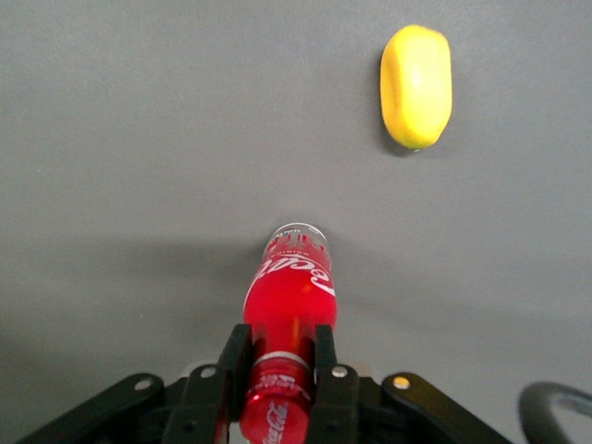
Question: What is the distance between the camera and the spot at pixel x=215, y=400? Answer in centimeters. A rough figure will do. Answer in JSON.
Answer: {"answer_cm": 10}

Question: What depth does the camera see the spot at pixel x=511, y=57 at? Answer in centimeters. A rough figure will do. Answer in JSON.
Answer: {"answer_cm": 27}

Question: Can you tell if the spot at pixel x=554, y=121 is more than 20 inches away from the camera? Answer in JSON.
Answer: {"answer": false}

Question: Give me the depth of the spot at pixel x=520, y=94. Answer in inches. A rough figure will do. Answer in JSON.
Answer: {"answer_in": 11}

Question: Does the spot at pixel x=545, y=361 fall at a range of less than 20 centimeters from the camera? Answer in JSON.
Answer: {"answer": false}

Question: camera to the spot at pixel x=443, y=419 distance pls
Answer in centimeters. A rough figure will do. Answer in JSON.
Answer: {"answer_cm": 9}

